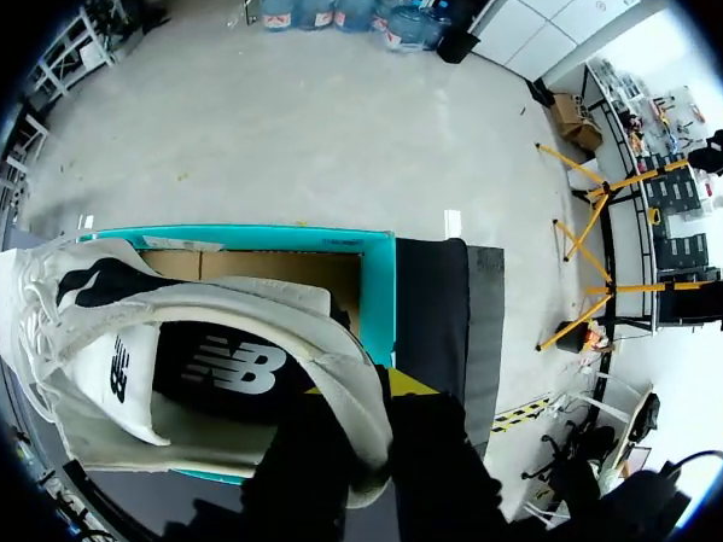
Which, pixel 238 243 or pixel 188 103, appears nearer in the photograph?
pixel 238 243

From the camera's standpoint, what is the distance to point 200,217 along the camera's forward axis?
103.6cm

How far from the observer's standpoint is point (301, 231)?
224 mm

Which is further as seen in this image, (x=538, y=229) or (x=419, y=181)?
(x=538, y=229)

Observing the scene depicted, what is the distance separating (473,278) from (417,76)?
1.65 meters

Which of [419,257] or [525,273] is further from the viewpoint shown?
[525,273]

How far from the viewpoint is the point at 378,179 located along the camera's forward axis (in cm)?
122.5

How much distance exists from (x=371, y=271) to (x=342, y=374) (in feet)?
0.80

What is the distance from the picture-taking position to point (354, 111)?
123.4 cm

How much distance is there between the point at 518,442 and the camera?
4.266ft

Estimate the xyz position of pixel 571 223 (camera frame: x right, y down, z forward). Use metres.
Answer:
(1.708, -0.398, 1.524)

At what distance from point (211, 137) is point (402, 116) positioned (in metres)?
1.09

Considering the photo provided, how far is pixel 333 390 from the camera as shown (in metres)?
0.07

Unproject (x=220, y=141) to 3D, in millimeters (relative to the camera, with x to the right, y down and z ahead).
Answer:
(-761, -690, 1077)

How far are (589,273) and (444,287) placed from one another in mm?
2140

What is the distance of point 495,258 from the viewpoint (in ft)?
1.47

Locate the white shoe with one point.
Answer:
[202,359]

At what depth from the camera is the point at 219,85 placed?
1.09m
